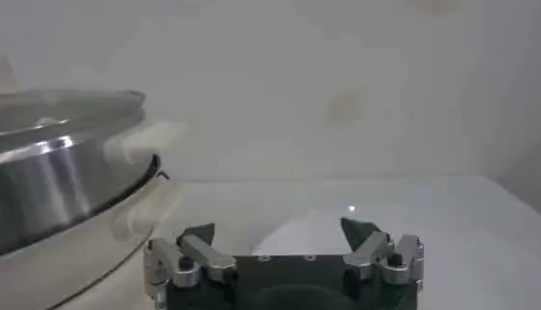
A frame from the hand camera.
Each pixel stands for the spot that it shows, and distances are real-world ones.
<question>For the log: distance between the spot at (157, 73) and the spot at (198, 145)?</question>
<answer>6.2 inches</answer>
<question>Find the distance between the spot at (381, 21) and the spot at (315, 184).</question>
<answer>12.0 inches</answer>
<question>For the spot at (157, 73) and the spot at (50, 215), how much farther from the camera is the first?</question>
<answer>15.1 inches</answer>
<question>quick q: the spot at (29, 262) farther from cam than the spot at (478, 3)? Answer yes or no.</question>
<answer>no</answer>
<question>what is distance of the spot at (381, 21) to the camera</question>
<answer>20.4 inches</answer>
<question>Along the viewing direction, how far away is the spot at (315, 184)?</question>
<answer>23.5 inches</answer>
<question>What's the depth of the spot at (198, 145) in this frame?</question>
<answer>24.7 inches</answer>
